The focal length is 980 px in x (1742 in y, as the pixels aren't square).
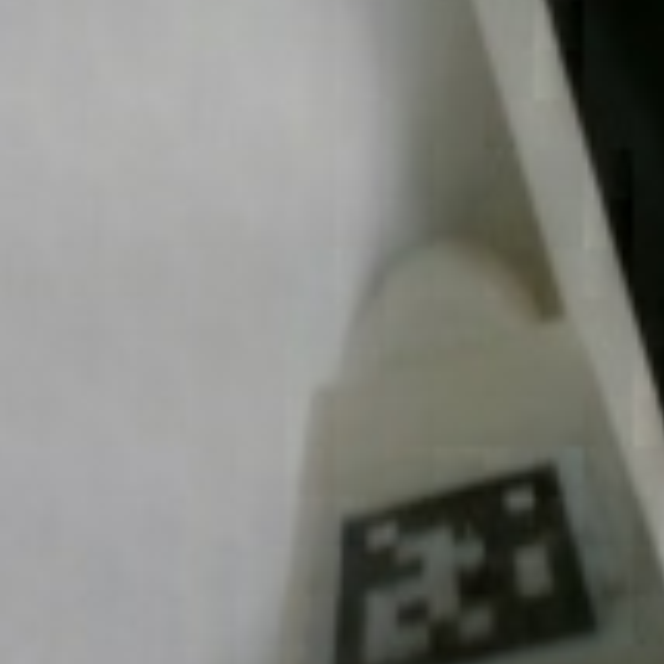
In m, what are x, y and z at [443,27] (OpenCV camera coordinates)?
(0.014, -0.022, 0.125)

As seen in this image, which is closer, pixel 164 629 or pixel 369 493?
pixel 369 493

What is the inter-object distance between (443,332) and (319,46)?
0.03 metres

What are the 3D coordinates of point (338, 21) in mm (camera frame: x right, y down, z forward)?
(1, -22, 126)

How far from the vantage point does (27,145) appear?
5.16 inches

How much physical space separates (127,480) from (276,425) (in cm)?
2.1

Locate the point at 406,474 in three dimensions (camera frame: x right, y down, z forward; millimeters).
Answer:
(7, 8, 96)

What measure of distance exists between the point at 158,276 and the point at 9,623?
1.44 inches

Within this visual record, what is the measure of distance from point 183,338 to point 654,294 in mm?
63

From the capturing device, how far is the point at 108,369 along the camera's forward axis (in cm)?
13.5

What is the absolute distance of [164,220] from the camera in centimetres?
13.1

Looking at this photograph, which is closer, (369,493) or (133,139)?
(369,493)

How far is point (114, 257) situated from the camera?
132 millimetres

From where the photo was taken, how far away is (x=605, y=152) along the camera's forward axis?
12.6 cm

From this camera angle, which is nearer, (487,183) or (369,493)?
(369,493)

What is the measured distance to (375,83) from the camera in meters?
0.13

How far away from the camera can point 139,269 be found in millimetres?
132

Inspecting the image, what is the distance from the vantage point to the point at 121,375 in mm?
135

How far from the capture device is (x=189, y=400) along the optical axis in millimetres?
134

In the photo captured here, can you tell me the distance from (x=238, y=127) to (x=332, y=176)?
0.041 feet
